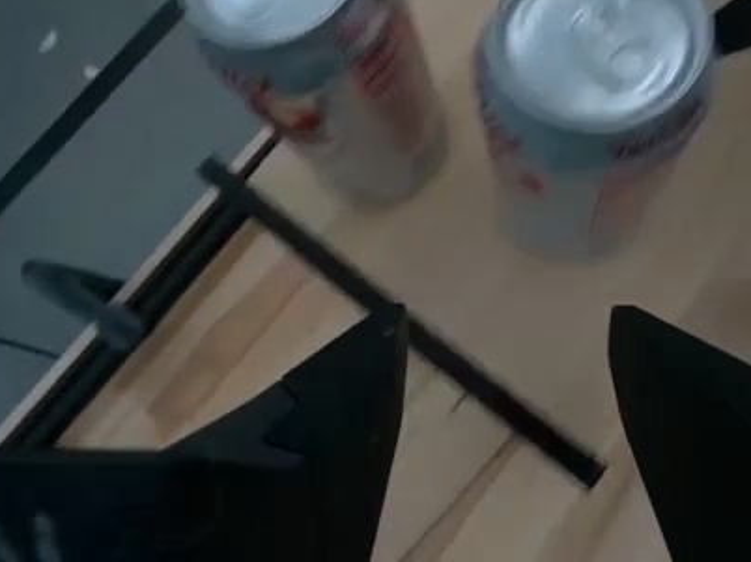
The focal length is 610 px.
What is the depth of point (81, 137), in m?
1.47
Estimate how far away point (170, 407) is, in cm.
41.2
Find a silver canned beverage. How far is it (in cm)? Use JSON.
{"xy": [297, 17], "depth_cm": 16.0}
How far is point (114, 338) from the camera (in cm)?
40.0
